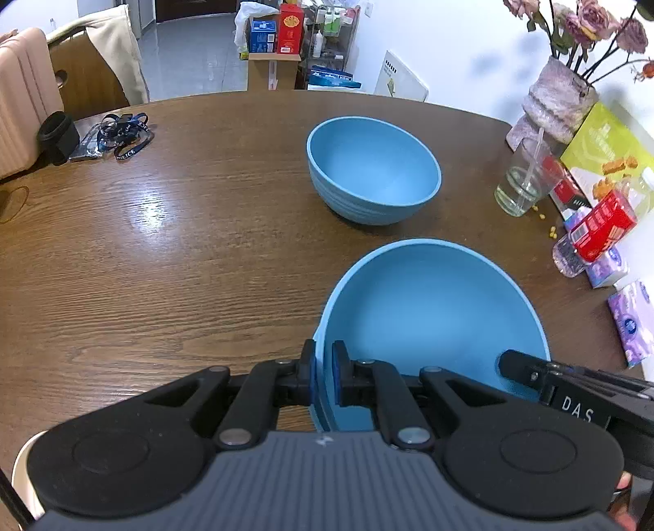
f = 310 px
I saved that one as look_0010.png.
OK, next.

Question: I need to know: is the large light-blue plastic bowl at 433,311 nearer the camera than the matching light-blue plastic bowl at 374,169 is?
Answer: Yes.

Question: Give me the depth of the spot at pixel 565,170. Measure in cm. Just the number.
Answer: 46.0

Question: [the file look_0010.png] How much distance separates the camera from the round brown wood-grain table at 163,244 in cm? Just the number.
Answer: 29.5

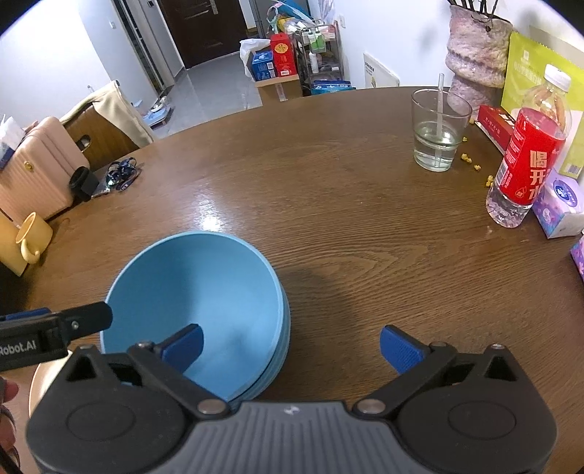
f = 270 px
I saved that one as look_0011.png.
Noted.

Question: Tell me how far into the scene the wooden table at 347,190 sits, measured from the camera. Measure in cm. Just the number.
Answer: 36.2

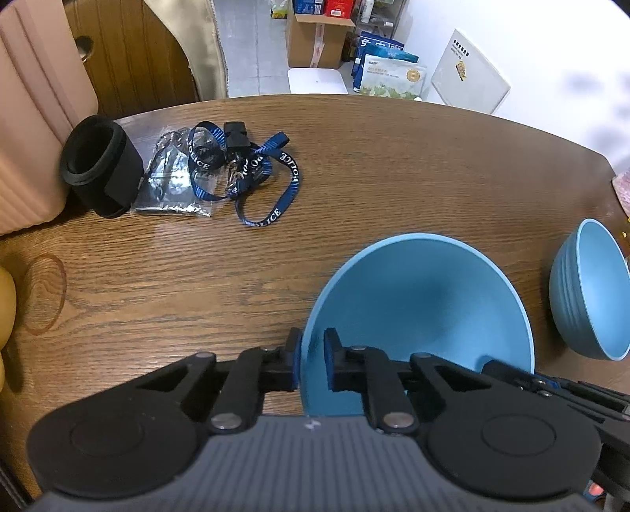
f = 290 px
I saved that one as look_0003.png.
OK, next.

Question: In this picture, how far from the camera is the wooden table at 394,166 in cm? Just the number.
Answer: 27.5

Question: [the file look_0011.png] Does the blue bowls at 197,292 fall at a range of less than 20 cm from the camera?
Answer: No.

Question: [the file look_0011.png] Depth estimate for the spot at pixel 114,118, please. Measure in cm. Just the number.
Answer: 58.6

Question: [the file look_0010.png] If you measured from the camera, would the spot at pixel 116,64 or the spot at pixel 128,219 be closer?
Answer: spot at pixel 128,219

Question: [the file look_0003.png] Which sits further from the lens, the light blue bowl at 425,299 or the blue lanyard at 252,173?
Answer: blue lanyard

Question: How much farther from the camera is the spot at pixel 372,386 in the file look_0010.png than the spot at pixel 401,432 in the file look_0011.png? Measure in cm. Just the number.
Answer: 4.8

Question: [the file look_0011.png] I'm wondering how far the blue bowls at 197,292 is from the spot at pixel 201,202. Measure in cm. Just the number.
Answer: 19.8

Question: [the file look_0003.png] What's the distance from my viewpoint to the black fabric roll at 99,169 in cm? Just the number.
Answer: 16.9

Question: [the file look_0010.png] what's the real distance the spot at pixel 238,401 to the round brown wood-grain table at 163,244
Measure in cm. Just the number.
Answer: 27.7

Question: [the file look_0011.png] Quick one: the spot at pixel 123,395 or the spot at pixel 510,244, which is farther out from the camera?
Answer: spot at pixel 510,244

